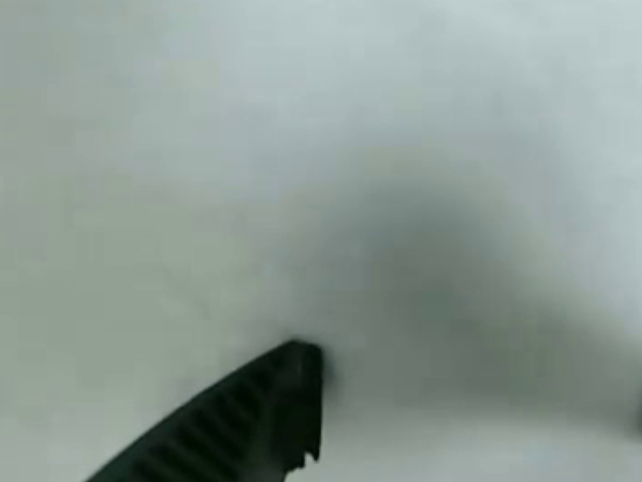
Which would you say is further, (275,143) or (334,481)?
(334,481)

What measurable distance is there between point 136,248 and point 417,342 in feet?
0.159

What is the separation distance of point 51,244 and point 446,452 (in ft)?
0.253

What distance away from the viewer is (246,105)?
11.8cm

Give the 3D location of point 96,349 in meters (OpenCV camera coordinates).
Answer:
(-0.039, 0.019, 0.146)

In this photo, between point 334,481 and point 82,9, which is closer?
point 82,9

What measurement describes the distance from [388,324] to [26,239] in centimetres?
6.0

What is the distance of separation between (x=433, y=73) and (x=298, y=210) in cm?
3.0

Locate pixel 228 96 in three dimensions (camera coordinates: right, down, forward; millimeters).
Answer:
(-13, -20, 117)

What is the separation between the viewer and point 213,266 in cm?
13.3

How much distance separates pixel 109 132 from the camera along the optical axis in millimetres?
124

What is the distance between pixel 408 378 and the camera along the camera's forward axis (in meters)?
0.139

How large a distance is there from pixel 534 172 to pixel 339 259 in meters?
0.033

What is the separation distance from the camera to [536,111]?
0.110m

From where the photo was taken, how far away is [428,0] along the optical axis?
4.16 inches

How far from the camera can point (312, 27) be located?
11.0 centimetres

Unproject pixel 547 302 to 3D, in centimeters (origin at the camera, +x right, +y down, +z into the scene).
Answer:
(3.6, 1.0, 12.6)

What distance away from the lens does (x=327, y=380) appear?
0.141 m

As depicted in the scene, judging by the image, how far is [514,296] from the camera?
0.127 metres

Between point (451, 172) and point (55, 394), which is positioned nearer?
point (451, 172)
